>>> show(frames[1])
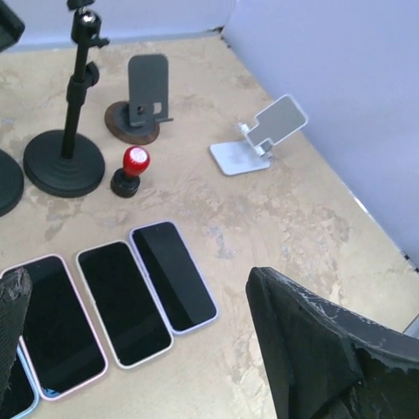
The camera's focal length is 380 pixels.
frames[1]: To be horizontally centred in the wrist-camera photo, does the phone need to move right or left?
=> Right
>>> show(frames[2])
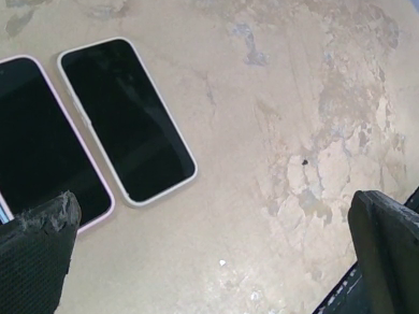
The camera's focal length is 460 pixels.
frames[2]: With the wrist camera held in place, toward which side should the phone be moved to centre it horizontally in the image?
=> Right
